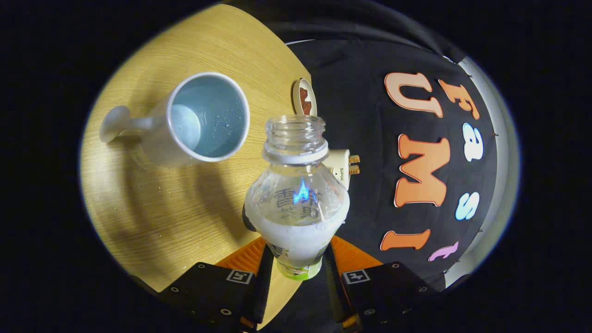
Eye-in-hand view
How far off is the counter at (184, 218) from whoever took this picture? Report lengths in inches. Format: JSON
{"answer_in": 5.5}
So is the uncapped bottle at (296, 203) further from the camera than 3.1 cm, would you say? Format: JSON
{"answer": true}
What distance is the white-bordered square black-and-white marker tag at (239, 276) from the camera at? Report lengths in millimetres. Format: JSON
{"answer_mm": 63}
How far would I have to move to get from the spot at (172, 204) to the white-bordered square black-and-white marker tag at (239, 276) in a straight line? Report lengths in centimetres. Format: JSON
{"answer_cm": 13.7}
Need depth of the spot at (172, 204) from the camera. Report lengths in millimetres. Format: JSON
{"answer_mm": 129}
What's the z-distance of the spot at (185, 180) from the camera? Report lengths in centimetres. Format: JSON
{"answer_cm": 14.6}
